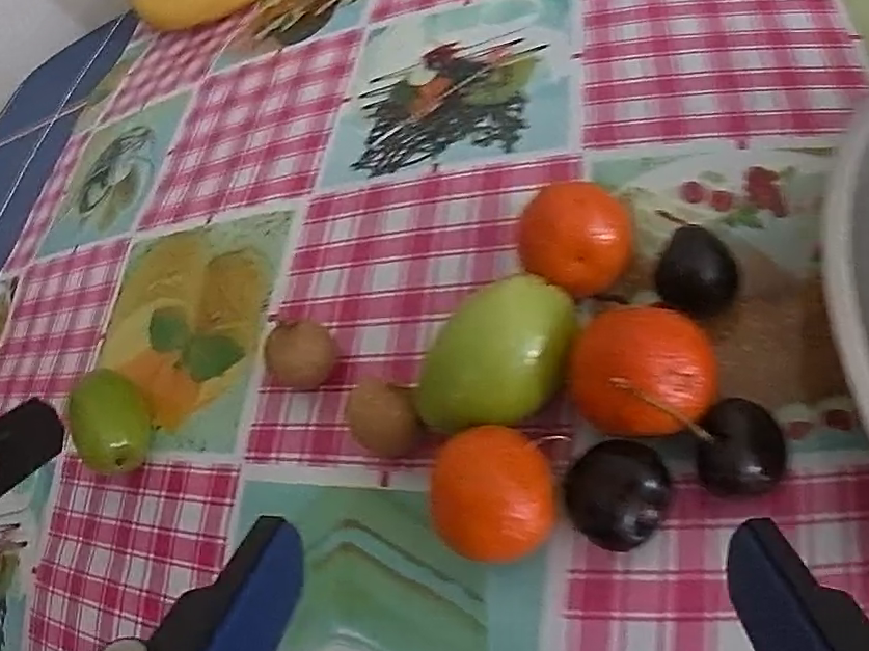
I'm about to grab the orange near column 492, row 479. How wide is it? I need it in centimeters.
Approximately 3.3 cm.

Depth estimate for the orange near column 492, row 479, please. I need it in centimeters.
Approximately 16.0 cm.

